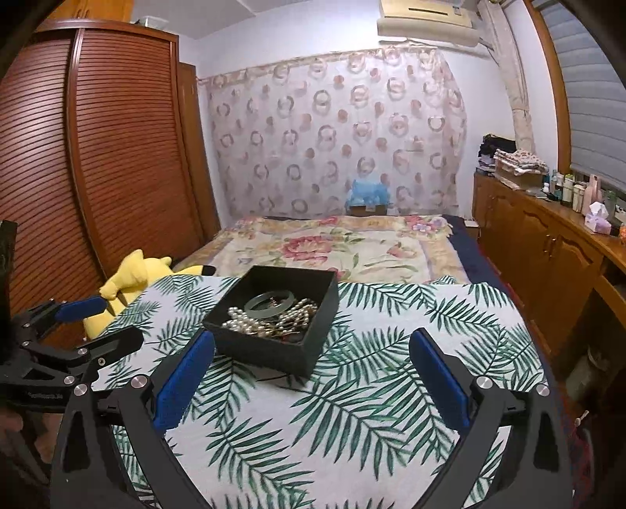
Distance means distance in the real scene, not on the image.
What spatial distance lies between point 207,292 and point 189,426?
0.258 meters

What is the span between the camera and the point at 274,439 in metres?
0.178

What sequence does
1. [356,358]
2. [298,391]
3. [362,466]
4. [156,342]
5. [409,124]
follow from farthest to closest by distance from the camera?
[409,124]
[156,342]
[356,358]
[298,391]
[362,466]

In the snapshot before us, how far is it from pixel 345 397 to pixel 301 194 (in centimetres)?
208.1

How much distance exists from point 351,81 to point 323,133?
54.7cm

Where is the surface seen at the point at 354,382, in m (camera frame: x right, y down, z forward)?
(0.044, 0.122, 0.226)

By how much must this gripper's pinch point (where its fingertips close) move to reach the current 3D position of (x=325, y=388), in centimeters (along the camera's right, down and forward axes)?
(1.3, 9.1, 9.6)

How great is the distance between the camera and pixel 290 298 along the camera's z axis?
12.64 inches

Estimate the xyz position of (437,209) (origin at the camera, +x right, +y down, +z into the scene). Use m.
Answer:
(1.101, -0.483, 1.883)

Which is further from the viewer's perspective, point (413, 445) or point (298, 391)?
point (298, 391)

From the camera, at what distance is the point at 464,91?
52.41 inches

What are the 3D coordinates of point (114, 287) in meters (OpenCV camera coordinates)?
(-0.626, 0.073, 0.571)

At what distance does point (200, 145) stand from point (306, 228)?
59.60 inches

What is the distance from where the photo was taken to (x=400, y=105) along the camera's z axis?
1575mm

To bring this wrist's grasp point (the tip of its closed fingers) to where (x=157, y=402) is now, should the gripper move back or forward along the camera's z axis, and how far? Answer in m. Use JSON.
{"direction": "back", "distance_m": 0.070}

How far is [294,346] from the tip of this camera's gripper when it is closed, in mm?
93

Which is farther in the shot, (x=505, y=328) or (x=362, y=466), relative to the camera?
(x=505, y=328)

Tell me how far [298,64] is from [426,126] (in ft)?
3.976

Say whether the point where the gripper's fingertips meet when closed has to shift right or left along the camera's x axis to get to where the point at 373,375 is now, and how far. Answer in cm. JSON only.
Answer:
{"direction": "right", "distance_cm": 6.3}

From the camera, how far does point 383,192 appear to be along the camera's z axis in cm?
192.0

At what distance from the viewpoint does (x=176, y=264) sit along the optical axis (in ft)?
3.421

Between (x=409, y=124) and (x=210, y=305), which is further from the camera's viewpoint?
(x=409, y=124)

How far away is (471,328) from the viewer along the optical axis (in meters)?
0.253

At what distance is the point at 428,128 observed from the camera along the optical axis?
1.595m

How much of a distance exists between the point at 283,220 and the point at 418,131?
134.1 cm

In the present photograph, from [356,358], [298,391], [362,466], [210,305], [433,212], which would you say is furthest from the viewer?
[433,212]

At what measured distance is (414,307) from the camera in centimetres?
30.8
